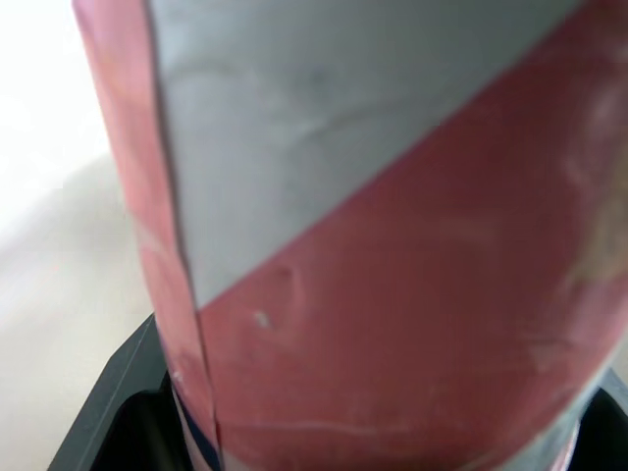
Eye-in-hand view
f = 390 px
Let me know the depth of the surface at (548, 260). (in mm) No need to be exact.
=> approximately 52 mm
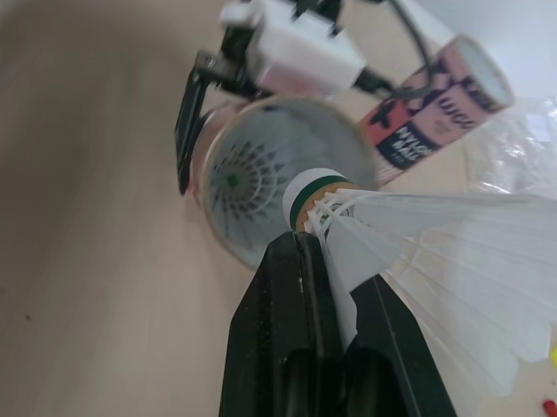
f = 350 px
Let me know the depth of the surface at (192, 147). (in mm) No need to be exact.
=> approximately 197 mm
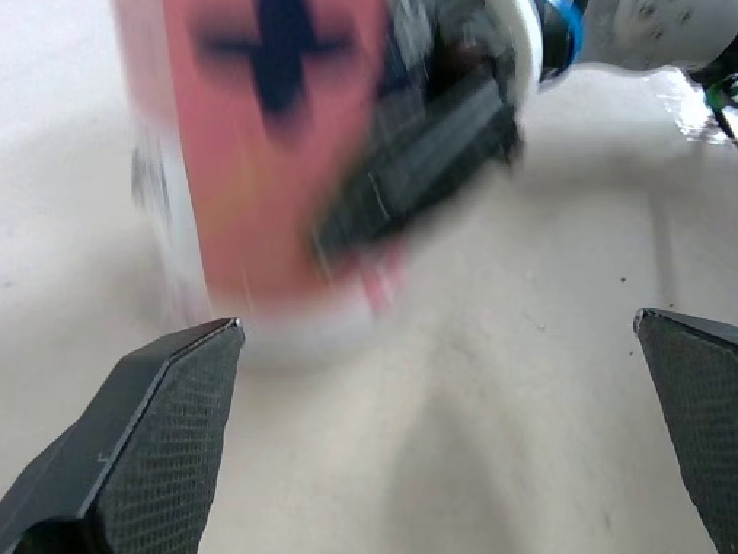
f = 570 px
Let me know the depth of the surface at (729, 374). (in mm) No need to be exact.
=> approximately 72 mm
